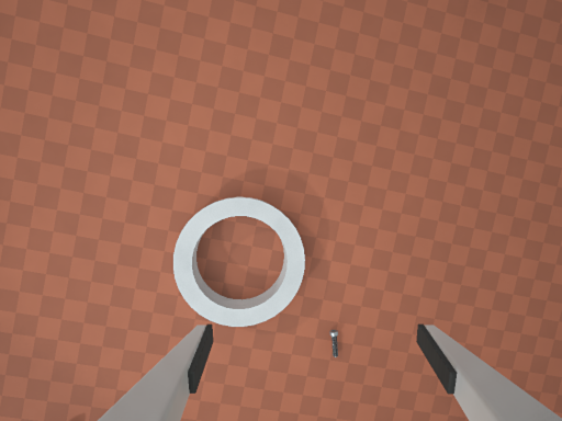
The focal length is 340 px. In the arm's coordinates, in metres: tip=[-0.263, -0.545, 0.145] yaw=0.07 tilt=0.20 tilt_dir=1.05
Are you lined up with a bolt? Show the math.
Bolt: pixel (334, 341)
Going straight down, the gripper lands at: (276, 250)
Gap right in the picture ≈ 0.050 m
Gap up in the picture ≈ -0.082 m
Picture right, in the arm's axes = (cos(yaw), sin(yaw)) = (cos(0.07), sin(0.07)) = (0.998, 0.070)
Picture up, in the arm's axes = (-sin(yaw), cos(yaw)) = (-0.070, 0.998)
Move = gap right × picture right + gap up × picture up = 0.050 × (0.998, 0.070) + (-0.082) × (-0.070, 0.998) = (0.056, -0.078) m
Goal = tip + move = (-0.263, -0.545) + (0.056, -0.078) = (-0.207, -0.623) m
Length of the move = √(0.056² + (-0.078)²) = 0.096 m
Lined up (within 0.02 m)? 0.096 ≥ 0.02, so no
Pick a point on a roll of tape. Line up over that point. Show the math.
Roll of tape: pixel (229, 306)
Going straight down, the gripper lands at: (276, 250)
Gap right in the picture ≈ -0.041 m
Gap up in the picture ≈ -0.041 m
Picture right, in the arm's axes = (cos(yaw), sin(yaw)) = (cos(0.07), sin(0.07)) = (0.998, 0.070)
Picture up, in the arm's axes = (-sin(yaw), cos(yaw)) = (-0.070, 0.998)
Move = gap right × picture right + gap up × picture up = -0.041 × (0.998, 0.070) + (-0.041) × (-0.070, 0.998) = (-0.038, -0.044) m
Goal = tip + move = (-0.263, -0.545) + (-0.038, -0.044) = (-0.301, -0.589) m
Length of the move = √((-0.038)² + (-0.044)²) = 0.058 m
Lined up before moving (within 0.02 m)? 0.058 ≥ 0.02, so no
